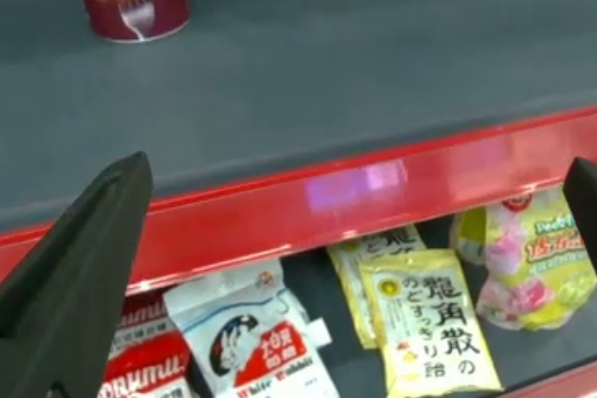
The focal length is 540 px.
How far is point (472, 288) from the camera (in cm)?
69.9
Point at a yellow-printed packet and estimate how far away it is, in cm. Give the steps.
Pixel: (426, 326)
Edges: (414, 252), (444, 394)
Size in the image = √((444 − 414)² + (394 − 252)²) = 145 px
True size ≈ 18.3 cm
Depth = focal length × true size ÷ size in the image = 540 × 18.3 ÷ 145 = 68.2 cm
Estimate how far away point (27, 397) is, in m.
0.071
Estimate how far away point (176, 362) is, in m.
0.579
